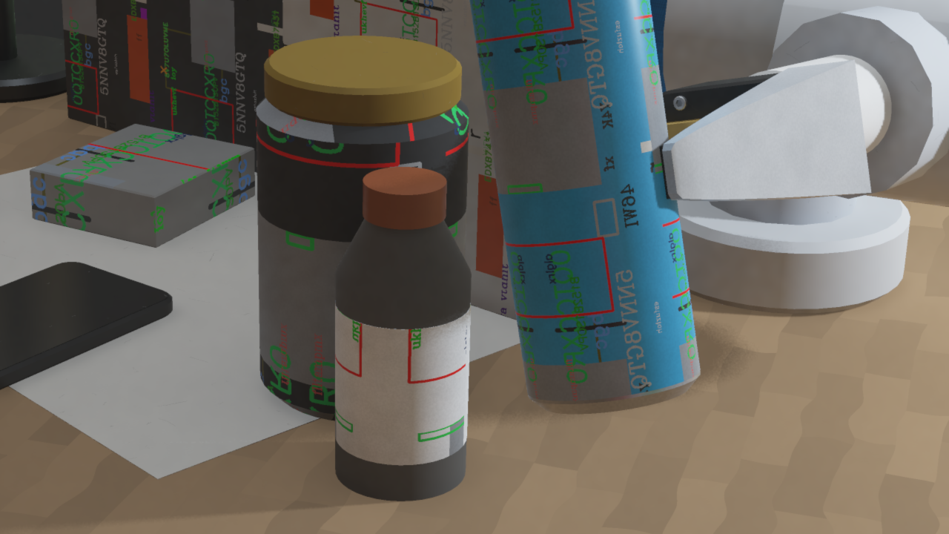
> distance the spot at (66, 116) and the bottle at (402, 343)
About 49.6 cm
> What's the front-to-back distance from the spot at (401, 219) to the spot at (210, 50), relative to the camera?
About 35.2 cm
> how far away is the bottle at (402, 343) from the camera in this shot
About 69.8 cm
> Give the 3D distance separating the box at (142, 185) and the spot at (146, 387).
About 17.3 cm
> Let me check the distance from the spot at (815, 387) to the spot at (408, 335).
About 21.0 cm
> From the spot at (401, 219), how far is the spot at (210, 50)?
About 38.3 cm
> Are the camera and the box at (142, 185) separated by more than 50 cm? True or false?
True
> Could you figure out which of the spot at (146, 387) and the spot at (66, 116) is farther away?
The spot at (66, 116)
